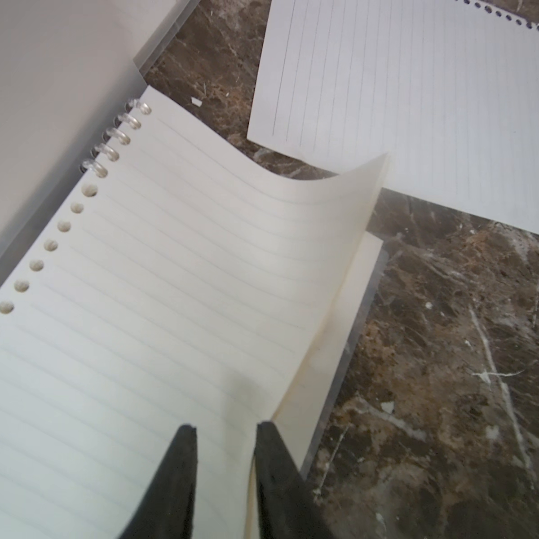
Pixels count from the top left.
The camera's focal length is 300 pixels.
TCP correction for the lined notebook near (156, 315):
Left 3.2 cm, then up 0.9 cm.
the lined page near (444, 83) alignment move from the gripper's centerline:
Right 14.9 cm, then up 10.2 cm.
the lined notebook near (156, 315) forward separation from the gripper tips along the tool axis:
5.1 cm.
